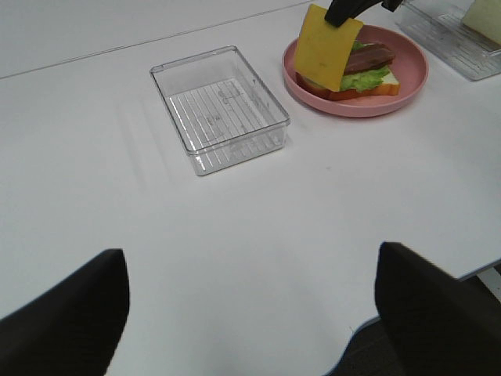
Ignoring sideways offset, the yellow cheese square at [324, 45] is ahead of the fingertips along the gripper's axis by 41.3cm.
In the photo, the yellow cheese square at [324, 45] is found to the right of the gripper.
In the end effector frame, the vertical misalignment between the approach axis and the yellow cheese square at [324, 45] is 4.7cm up.
